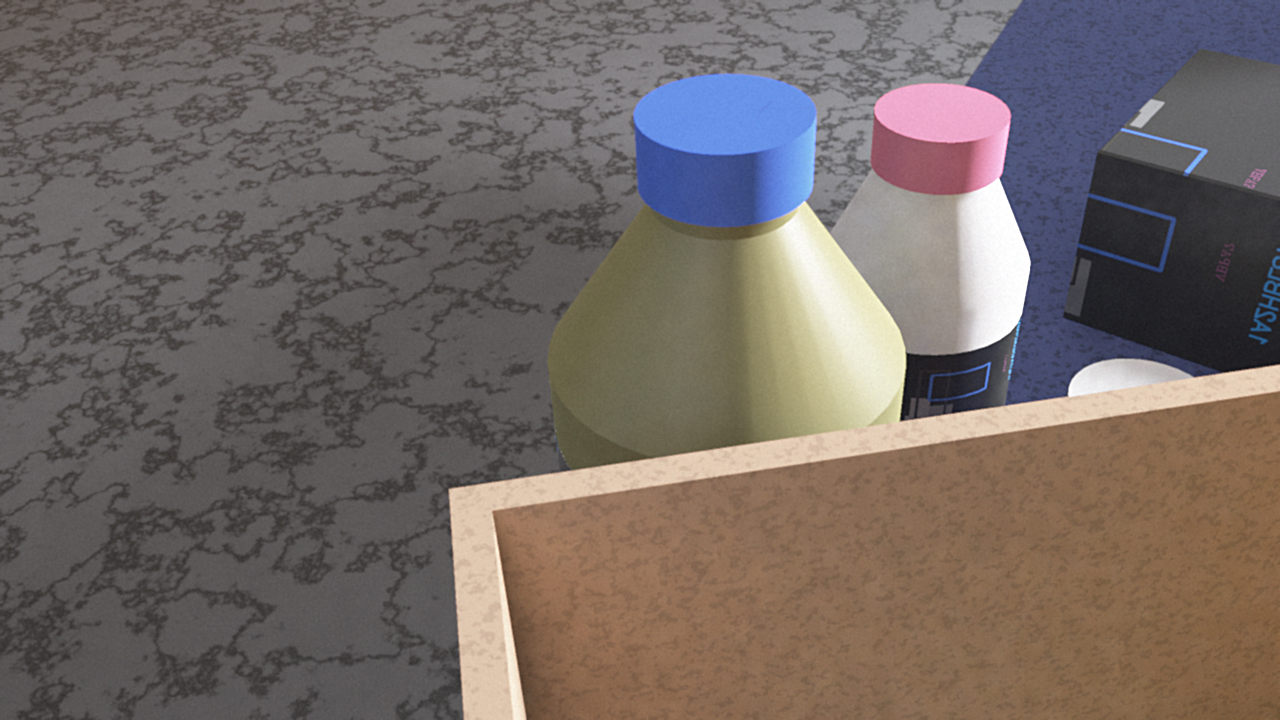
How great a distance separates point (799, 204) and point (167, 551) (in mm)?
1228

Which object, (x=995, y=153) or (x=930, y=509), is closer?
(x=930, y=509)

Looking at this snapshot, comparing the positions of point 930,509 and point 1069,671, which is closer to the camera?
point 930,509

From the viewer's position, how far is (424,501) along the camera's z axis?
1323 mm

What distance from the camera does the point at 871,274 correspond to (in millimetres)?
278

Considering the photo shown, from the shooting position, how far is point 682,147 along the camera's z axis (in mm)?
188

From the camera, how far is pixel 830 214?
1777 mm

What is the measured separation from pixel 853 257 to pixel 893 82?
195.1 cm

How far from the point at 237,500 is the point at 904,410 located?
3.856 feet

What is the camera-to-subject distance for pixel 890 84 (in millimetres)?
2125

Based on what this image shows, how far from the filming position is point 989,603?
21.4 cm

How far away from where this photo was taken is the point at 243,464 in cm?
138.6

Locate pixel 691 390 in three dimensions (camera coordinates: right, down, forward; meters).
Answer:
(0.009, 0.005, 0.199)

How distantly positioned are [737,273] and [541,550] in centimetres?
5.5

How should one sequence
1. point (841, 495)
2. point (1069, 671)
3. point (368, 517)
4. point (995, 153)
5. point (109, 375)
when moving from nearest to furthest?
point (841, 495) < point (1069, 671) < point (995, 153) < point (368, 517) < point (109, 375)

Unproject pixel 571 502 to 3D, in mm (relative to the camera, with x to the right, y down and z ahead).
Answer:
(-10, 22, 182)

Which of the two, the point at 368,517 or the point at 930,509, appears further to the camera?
the point at 368,517

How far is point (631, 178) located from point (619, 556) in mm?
1731

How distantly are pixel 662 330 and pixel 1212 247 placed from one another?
0.24m

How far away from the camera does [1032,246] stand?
1.484 feet

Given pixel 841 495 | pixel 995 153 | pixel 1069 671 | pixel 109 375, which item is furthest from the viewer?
pixel 109 375

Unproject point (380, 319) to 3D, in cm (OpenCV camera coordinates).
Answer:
(-35.0, -5.5, 160.9)

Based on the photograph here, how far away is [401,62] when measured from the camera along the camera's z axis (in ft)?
7.54
